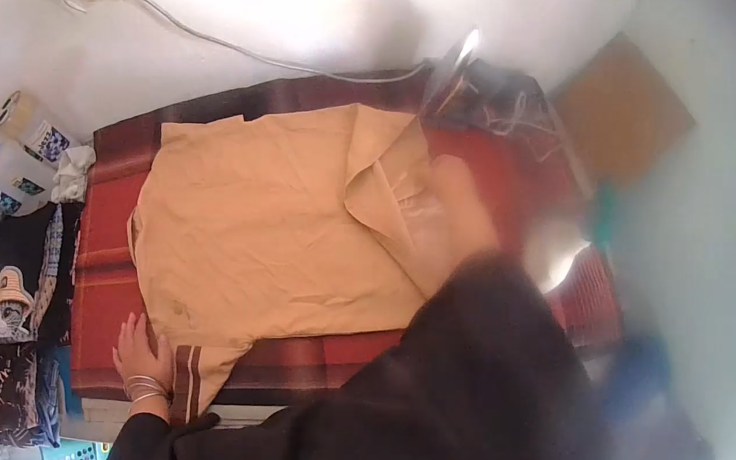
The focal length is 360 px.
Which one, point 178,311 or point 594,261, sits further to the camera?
point 594,261

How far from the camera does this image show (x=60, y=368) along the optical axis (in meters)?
0.436

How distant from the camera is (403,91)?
670 mm

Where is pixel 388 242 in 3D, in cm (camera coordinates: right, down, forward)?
(3.2, 1.8, 55.2)

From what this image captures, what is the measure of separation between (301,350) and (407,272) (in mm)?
198

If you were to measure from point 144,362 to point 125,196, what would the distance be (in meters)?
0.335

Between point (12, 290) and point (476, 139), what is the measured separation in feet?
2.951

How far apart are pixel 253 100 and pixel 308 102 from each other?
11.3cm

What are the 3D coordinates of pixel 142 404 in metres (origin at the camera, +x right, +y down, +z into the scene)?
(-0.326, 0.252, 0.397)

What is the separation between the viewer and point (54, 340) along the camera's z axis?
1.520 ft

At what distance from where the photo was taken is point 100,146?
2.015 ft

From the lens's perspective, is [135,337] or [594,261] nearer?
[135,337]

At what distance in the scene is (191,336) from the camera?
1.552 ft

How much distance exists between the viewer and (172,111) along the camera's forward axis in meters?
0.649

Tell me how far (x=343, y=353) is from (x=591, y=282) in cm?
45.9

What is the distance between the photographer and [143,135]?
626 mm

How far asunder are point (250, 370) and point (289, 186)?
0.975ft

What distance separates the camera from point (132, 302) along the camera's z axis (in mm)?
493

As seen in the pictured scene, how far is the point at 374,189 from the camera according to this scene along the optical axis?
0.579m

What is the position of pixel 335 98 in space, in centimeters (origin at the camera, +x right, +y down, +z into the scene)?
(-5.3, -25.7, 65.6)
